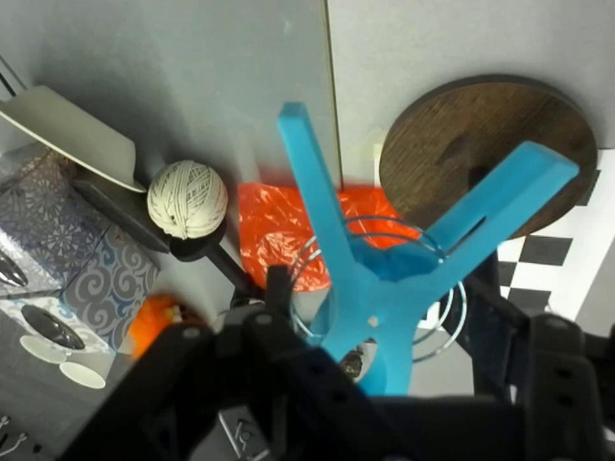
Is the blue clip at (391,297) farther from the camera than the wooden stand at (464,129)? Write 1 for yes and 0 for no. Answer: 0
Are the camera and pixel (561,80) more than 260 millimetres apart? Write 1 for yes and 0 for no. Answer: 1
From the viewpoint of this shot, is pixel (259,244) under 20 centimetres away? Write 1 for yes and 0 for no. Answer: 0
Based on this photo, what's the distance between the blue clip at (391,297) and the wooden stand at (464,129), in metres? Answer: 0.274 metres.
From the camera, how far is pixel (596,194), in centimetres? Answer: 41.9 centimetres.
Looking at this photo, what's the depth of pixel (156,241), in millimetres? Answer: 516 millimetres.
